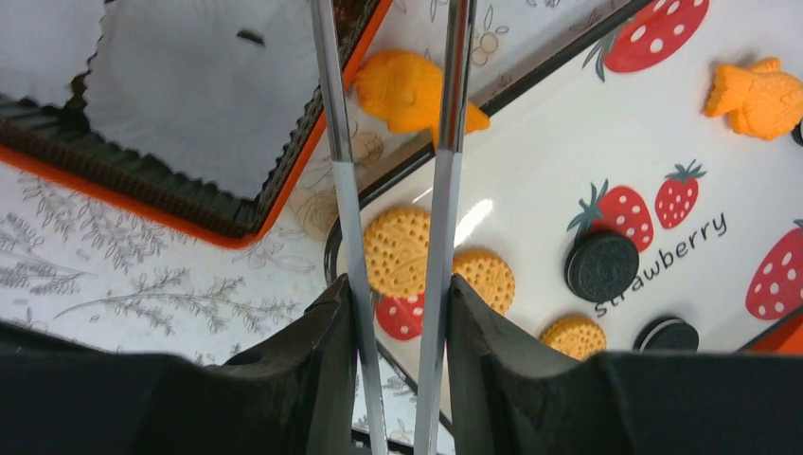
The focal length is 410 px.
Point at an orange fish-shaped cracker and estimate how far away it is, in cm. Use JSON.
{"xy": [757, 94], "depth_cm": 22.6}
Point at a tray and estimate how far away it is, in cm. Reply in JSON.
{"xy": [580, 132], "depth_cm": 22.6}
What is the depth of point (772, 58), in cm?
22.5
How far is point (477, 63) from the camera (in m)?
0.203
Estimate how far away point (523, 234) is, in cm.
23.8
